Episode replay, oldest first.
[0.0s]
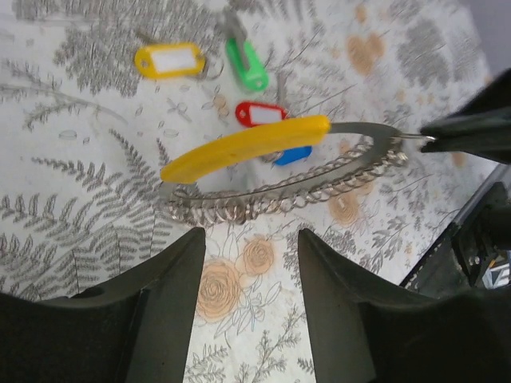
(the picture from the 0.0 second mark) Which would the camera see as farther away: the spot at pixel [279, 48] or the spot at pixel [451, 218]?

spot at pixel [451, 218]

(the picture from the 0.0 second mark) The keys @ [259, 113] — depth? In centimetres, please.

24.8

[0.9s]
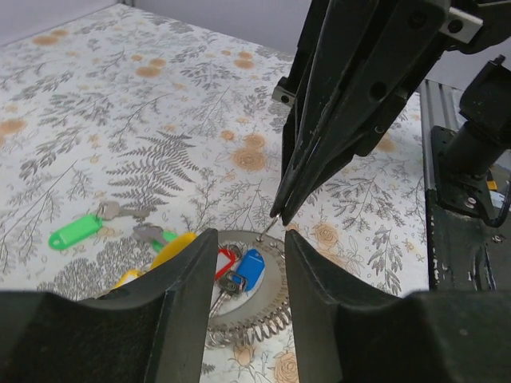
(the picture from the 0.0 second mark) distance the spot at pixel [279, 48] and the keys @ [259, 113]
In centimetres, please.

7.0

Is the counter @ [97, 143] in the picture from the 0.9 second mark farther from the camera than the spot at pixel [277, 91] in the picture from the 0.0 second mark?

Yes.

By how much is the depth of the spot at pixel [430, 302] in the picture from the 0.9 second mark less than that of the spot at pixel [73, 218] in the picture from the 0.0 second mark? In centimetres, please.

13.3

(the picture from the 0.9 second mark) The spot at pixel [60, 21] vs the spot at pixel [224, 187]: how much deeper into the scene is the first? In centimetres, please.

25.4

